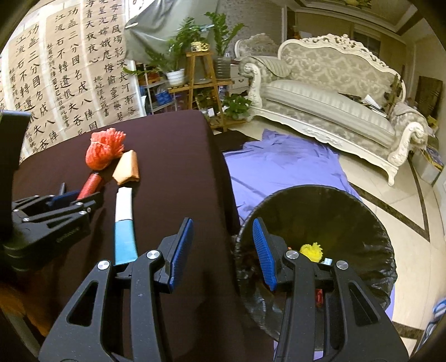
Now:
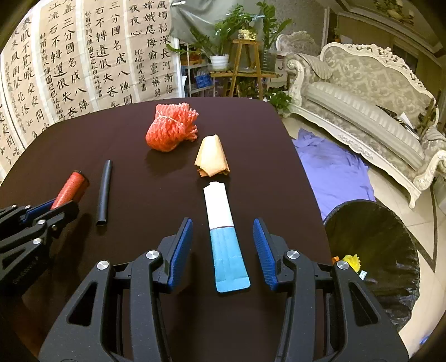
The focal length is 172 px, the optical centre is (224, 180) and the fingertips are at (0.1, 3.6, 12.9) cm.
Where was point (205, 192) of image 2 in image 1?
[117, 197]
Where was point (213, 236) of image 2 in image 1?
[118, 229]
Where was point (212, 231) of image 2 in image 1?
[118, 225]
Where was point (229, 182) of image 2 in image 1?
[138, 186]
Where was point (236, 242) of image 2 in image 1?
[131, 231]
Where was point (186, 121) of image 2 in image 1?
[113, 142]
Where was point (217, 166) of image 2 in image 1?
[126, 175]
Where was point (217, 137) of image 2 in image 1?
[133, 151]
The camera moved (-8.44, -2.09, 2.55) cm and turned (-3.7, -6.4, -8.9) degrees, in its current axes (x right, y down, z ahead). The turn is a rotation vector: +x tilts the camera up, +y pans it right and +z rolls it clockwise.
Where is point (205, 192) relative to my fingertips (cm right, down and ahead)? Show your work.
Same point in image 1: (117, 197)
Lens distortion: too large to triangulate
Depth ~ 15.8 cm
Right of the camera = (x - centre x) * depth / focal length = (205 - 224) * 15.8 / 172 = -1.7 cm
Down from the camera = (y - centre y) * depth / focal length = (192 - 180) * 15.8 / 172 = 1.1 cm
From the fingertips = (right, down, depth) - fingertips = (-1.7, 1.1, 15.8) - (0.1, 3.6, 12.9) = (-1.8, -2.5, 2.9) cm
Would the fingertips close on that exact spot? no
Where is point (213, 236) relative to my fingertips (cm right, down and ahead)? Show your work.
Same point in image 1: (118, 229)
Lens distortion: too large to triangulate
Depth ~ 12.8 cm
Right of the camera = (x - centre x) * depth / focal length = (213 - 224) * 12.8 / 172 = -0.8 cm
Down from the camera = (y - centre y) * depth / focal length = (236 - 180) * 12.8 / 172 = 4.2 cm
From the fingertips = (right, down, depth) - fingertips = (-0.8, 4.2, 12.8) - (0.1, 3.6, 12.9) = (-0.9, 0.6, -0.1) cm
Would the fingertips close on that exact spot? yes
